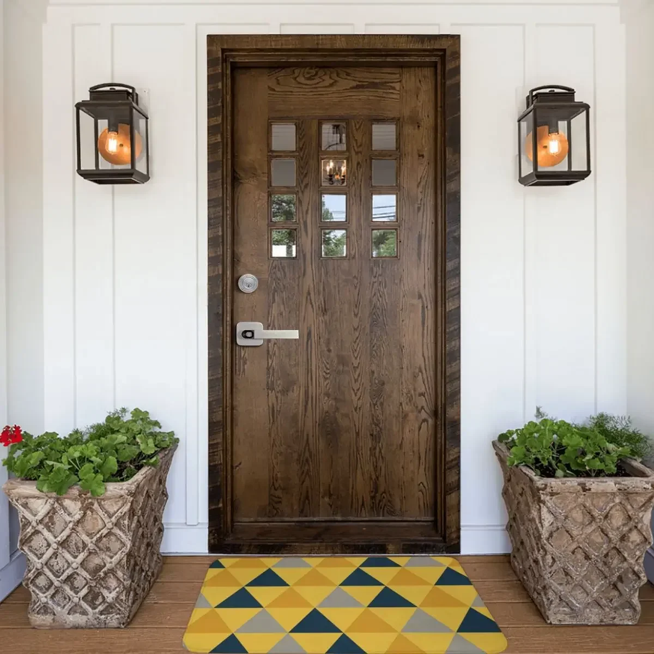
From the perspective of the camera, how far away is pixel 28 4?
7.06 ft

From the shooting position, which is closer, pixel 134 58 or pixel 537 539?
pixel 537 539

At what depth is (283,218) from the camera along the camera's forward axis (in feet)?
7.70

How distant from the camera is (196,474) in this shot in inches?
88.8

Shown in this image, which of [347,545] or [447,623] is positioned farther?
[347,545]

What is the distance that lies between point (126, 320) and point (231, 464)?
73 cm

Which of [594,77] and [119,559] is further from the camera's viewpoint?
[594,77]

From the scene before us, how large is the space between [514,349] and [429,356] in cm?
35

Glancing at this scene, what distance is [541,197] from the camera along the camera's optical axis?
7.30 ft

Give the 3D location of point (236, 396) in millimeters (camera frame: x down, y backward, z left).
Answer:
(296, -2365, 384)

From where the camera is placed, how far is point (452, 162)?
7.27 ft

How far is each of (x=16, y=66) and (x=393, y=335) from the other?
6.03 ft

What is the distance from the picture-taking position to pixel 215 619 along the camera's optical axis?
1.79 metres

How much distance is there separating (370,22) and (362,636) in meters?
2.21

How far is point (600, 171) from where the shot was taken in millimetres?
2234

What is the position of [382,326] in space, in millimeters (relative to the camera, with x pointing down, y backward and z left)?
(-1, -2355, -237)

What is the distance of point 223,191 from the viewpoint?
7.30 ft

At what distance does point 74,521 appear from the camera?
170cm

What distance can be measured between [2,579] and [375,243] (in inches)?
73.6

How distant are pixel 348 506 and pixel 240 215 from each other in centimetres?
133

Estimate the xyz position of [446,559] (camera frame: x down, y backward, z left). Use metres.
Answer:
(0.93, -2.21, -0.48)
